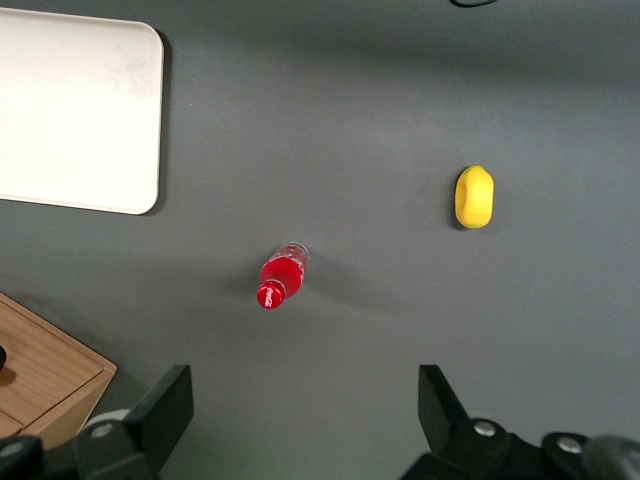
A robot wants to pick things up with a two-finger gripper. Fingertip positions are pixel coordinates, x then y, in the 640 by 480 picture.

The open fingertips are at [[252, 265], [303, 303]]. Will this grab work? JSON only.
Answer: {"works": true}

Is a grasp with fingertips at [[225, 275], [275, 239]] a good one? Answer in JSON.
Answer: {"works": false, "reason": "misses"}

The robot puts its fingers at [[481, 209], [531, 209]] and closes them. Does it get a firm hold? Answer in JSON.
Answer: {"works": false, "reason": "finger_hits_object"}

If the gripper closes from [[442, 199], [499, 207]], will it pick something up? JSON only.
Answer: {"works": true}

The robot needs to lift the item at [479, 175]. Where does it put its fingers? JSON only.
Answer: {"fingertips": [[443, 196], [500, 199]]}

